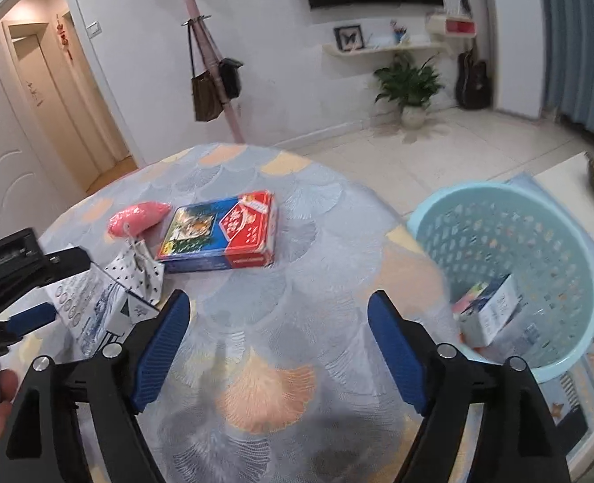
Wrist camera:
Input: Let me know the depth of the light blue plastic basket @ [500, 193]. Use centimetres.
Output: 29.8
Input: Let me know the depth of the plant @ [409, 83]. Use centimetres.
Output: 144.7
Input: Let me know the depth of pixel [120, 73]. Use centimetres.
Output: 114.6
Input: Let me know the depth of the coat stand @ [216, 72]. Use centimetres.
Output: 112.6
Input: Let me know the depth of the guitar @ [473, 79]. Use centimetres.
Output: 164.3
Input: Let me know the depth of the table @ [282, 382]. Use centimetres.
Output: 13.0
